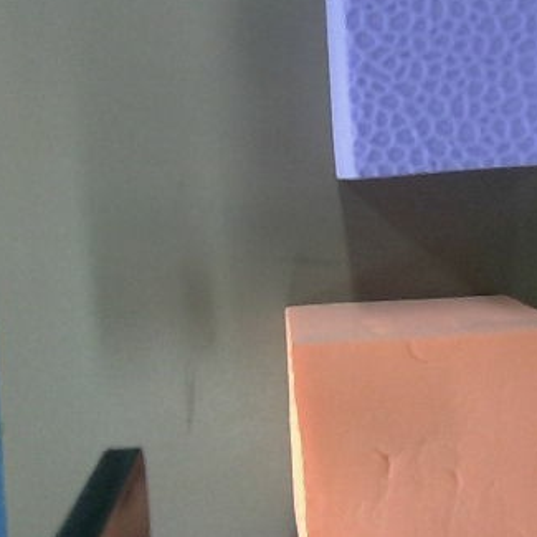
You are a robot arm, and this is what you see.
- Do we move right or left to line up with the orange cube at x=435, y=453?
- Going by the photo, right.
